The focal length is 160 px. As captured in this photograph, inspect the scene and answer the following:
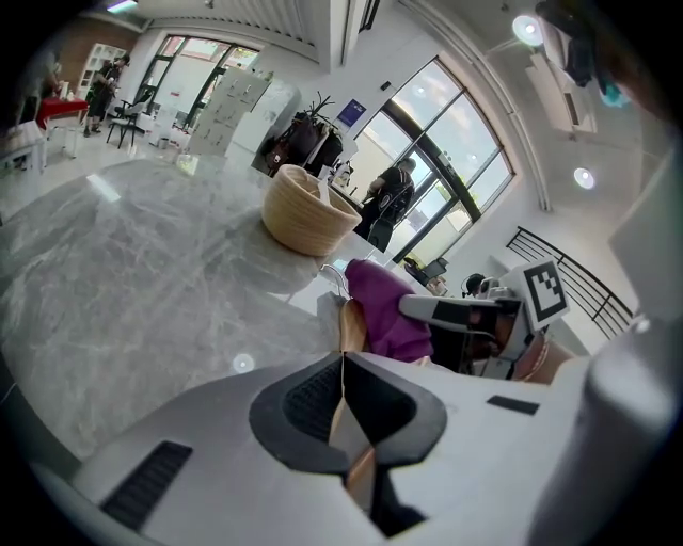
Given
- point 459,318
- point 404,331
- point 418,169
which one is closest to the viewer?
point 459,318

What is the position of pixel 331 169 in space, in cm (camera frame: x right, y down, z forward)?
(-14.3, -177.7, 242.8)

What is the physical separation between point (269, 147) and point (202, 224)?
2853 millimetres

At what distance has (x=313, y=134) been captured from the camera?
5.769 feet

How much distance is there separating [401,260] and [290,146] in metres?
3.388

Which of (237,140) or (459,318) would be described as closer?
(459,318)

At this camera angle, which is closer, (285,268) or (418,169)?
(285,268)

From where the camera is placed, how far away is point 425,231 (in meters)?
3.586

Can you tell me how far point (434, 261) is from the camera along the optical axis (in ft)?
11.003

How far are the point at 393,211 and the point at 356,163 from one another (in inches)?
77.65

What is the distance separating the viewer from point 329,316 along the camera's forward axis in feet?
0.633

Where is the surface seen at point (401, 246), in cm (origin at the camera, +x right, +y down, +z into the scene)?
(154.2, -68.6, 383.7)

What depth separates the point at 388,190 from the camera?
1.483 m

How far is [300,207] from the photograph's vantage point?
19.7 cm

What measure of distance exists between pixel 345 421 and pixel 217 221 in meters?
0.270

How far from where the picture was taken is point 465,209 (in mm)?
3301

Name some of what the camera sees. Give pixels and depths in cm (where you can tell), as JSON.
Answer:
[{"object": "thin wooden pole", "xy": [349, 325], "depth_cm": 18.9}, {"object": "woven basket", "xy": [310, 214], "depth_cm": 20.6}, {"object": "grey marbled table", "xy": [139, 278]}]

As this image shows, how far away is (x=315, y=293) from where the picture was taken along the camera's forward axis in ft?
0.681
